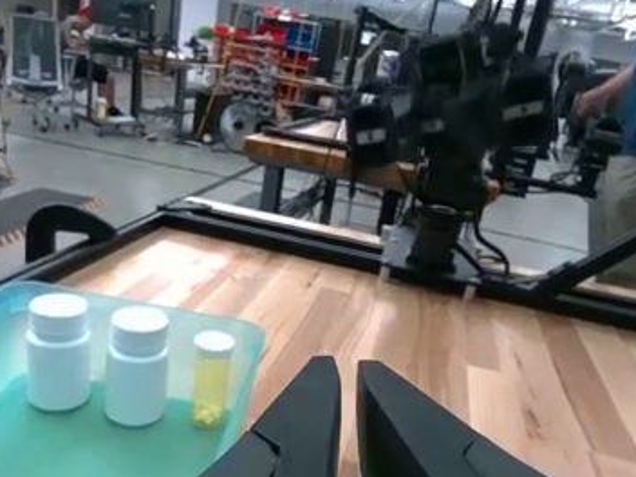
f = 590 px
Working leftmost-first in the camera view, which should be grasped before the other, the white bottle near x=60, y=318 or the small yellowish bottle near x=212, y=340? the white bottle
Someone who gets it wrong says the small yellowish bottle near x=212, y=340 is on which side of the gripper in the camera view, right or left? right
In a left-right flipped copy of this image, is the gripper to the left or right of the white bottle near x=60, y=318? left
